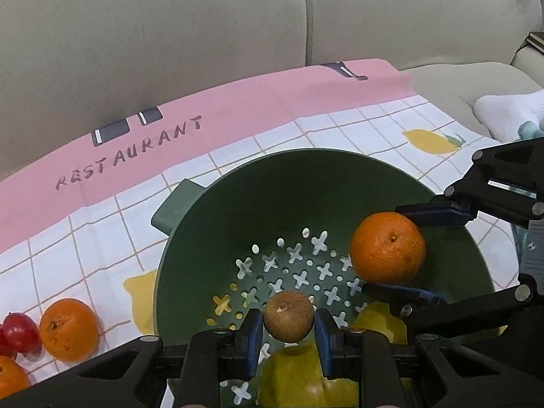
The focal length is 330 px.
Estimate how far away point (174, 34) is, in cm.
31.5
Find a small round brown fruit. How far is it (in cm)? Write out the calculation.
Position in the image: (288, 316)
Endpoints: (288, 290), (288, 343)
Span in pixels = 343 - 290 = 53 px
True span ≈ 2.5 cm
Distance = focal length · true span / span in pixels = 330 · 2.5 / 53 = 15.6 cm
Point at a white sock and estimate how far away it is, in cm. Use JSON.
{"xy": [526, 113], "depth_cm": 38.5}
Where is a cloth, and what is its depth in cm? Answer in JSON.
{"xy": [69, 244], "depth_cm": 23.8}
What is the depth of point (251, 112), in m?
0.344
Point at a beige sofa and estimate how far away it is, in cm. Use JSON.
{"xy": [157, 31], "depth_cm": 30.1}
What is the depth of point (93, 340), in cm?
18.8
